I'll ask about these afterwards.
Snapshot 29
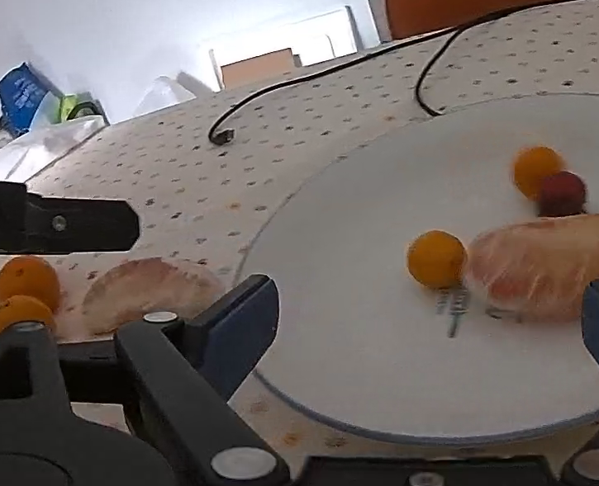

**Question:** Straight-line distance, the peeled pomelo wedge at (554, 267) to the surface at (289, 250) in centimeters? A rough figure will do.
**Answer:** 12 cm

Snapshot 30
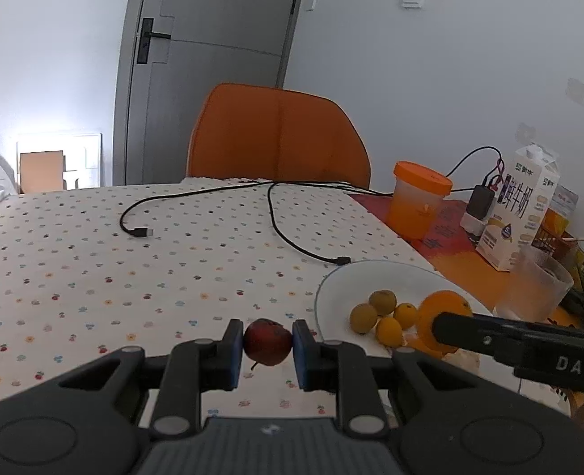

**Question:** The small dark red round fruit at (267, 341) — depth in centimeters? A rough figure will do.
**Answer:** 13 cm

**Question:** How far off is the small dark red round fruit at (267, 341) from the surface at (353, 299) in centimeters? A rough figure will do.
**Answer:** 20 cm

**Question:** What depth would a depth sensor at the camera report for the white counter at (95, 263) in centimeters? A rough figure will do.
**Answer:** 30 cm

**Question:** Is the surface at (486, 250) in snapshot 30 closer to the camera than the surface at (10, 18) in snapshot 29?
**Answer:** yes

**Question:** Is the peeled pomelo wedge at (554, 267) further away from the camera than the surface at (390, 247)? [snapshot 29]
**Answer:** no

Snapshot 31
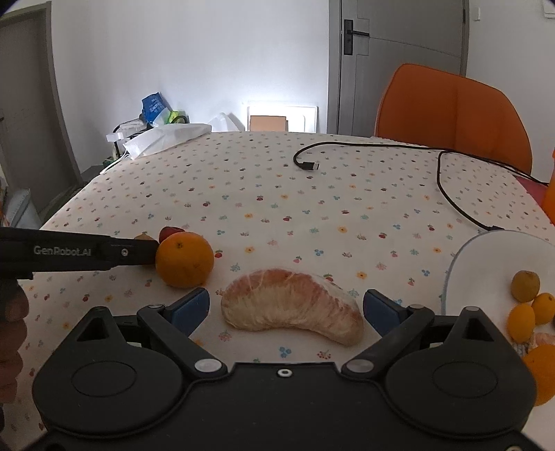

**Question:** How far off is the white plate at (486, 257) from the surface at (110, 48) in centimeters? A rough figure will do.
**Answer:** 250 cm

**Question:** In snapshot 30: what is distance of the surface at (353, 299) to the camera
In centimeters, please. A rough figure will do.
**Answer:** 31 cm

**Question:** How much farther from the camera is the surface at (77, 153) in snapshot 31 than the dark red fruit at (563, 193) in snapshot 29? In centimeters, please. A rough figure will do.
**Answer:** 180 cm

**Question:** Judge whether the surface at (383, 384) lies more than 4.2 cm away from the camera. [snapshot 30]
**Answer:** yes

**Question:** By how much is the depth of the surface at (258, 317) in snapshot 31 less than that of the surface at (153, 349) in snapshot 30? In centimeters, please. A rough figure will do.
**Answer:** 8 cm

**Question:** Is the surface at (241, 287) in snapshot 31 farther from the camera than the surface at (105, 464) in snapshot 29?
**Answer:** yes

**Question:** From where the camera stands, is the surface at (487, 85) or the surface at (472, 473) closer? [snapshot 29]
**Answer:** the surface at (472, 473)

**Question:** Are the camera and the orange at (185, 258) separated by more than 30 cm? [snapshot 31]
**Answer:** no

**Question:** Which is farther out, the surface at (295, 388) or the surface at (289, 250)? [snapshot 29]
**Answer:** the surface at (289, 250)

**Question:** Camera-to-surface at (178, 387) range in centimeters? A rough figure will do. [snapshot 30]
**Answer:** 7 cm

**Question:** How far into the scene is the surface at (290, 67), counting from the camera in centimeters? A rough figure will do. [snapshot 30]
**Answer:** 167 cm

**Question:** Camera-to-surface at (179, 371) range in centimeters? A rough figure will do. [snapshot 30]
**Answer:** 8 cm

